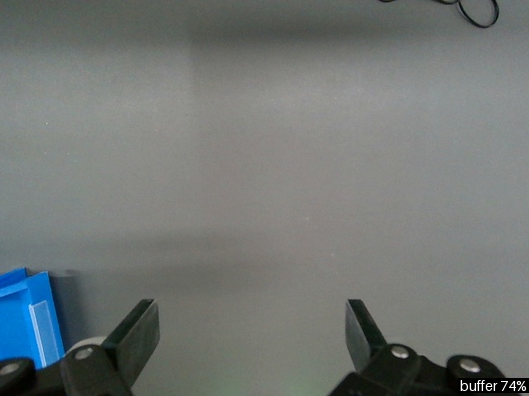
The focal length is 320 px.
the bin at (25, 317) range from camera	580 mm
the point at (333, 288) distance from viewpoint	623 mm
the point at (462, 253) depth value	610 mm
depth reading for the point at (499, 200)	591 mm
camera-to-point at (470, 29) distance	540 mm
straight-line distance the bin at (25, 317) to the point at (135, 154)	361 mm
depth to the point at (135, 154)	580 mm
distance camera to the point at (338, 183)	588 mm
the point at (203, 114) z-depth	568 mm
